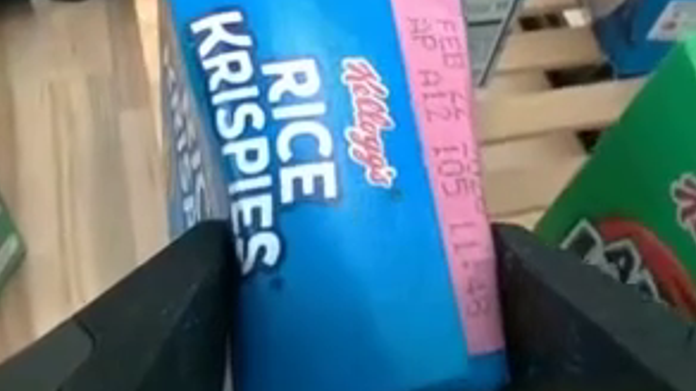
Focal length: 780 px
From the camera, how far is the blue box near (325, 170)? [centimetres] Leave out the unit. 9.9
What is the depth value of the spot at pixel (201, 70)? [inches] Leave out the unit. 3.9
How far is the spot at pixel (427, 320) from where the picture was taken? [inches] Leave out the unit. 3.8
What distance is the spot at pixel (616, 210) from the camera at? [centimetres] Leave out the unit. 14.5
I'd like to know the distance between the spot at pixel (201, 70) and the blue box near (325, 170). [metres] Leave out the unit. 0.021
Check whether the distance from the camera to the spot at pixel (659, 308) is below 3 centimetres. No.
